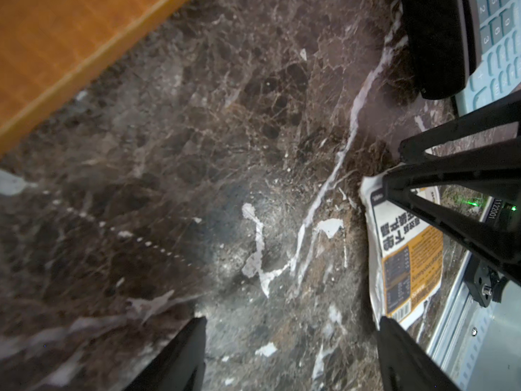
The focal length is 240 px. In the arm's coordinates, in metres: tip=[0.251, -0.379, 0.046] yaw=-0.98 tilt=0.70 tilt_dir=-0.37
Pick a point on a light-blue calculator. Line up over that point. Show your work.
Light-blue calculator: at (510, 31)
Spot straight below the gripper: (259, 299)
Error right in the image ≈ 0.226 m
Error up in the image ≈ 0.170 m
Image right, in the arm's axes = (cos(yaw), sin(yaw)) = (cos(-0.98), sin(-0.98)) = (0.557, -0.830)
Image up, in the arm's axes = (-sin(yaw), cos(yaw)) = (0.830, 0.557)
Move = error right × image right + error up × image up = 0.226 × (0.557, -0.830) + 0.170 × (0.830, 0.557) = (0.267, -0.093) m
Goal = tip + move = (0.251, -0.379) + (0.267, -0.093) = (0.518, -0.472) m
Distance to move = √(0.267² + (-0.093)²) = 0.283 m
Lined up already (within 0.02 m)? 0.283 ≥ 0.02, so no
